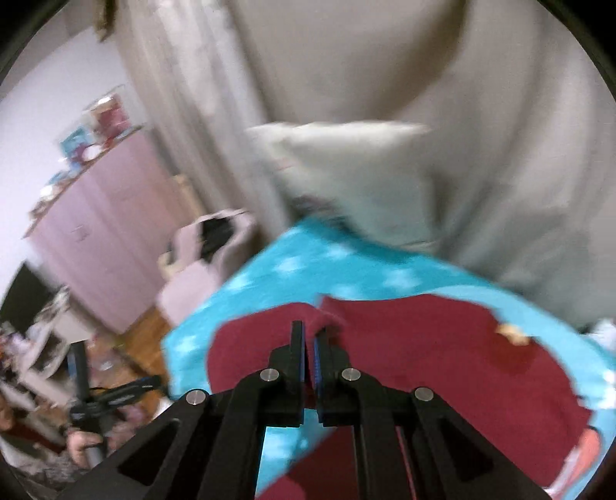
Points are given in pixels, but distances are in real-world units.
pixel (485, 352)–pixel (416, 368) distance:
110mm
pixel (193, 196) distance from viewpoint:
1291mm
dark red garment pixel:
(442, 357)
